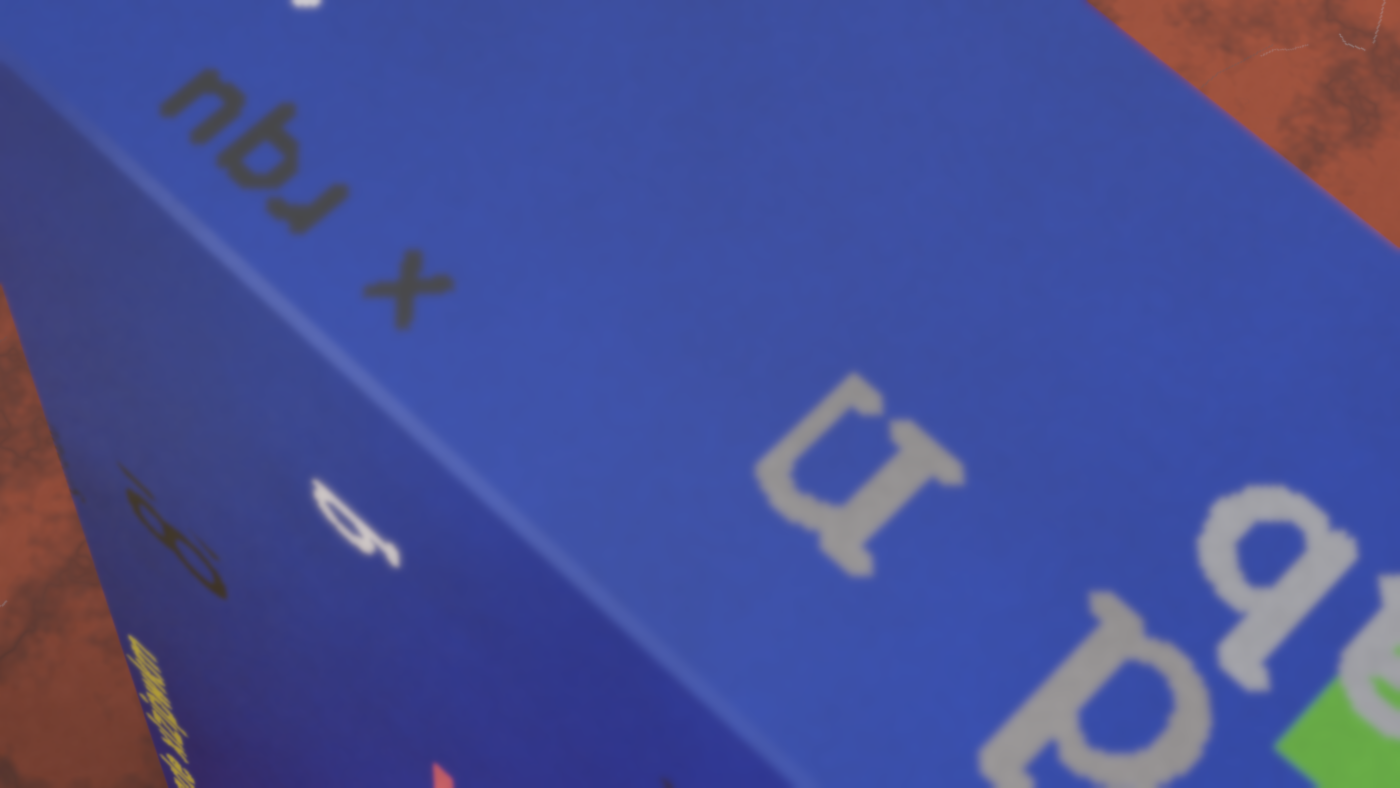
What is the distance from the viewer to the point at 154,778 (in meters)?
0.453

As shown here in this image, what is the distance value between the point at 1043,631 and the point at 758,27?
0.046 metres

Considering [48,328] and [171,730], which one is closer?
[48,328]

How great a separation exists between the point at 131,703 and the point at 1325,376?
30.9cm

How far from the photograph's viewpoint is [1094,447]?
180 mm

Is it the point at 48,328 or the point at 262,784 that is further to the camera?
the point at 262,784

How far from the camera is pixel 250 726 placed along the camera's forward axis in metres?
0.284

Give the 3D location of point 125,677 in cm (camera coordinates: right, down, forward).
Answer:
(-9.3, 4.6, 46.0)

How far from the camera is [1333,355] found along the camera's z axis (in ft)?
0.603

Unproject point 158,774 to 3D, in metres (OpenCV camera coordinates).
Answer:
(-0.086, 0.060, 0.453)

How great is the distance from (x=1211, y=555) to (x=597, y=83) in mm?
51

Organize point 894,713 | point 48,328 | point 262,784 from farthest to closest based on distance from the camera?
1. point 262,784
2. point 48,328
3. point 894,713

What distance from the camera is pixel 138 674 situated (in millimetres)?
311

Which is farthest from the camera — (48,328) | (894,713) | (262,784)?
(262,784)

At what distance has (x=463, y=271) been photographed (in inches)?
7.18

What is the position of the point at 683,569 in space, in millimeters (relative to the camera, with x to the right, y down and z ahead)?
(-1, 11, 174)

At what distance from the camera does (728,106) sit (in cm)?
18.9

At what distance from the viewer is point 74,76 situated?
0.613 feet

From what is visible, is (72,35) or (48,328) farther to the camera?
(48,328)

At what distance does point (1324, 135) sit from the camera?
0.520 meters

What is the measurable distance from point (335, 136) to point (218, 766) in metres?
0.143

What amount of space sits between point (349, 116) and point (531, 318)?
0.062 feet

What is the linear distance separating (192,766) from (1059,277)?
0.559 ft
